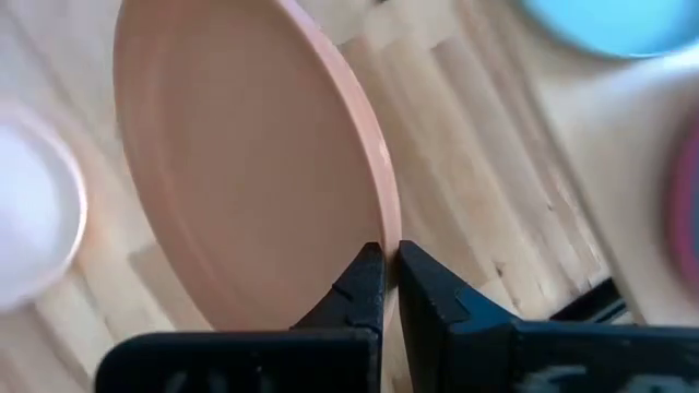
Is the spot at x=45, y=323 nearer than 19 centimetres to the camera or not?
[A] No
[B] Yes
A
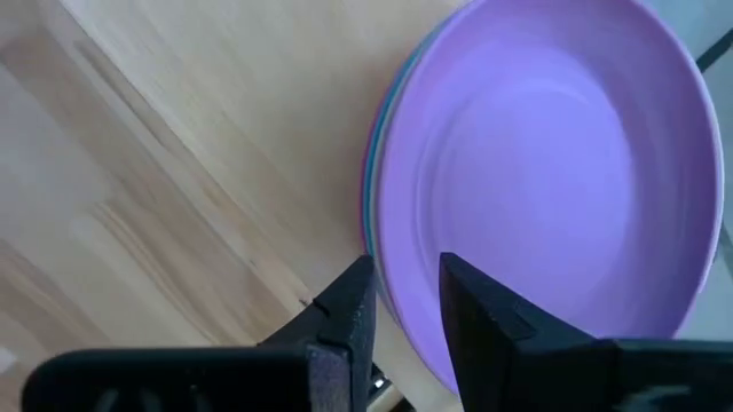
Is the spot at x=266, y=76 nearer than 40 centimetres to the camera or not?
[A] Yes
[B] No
A
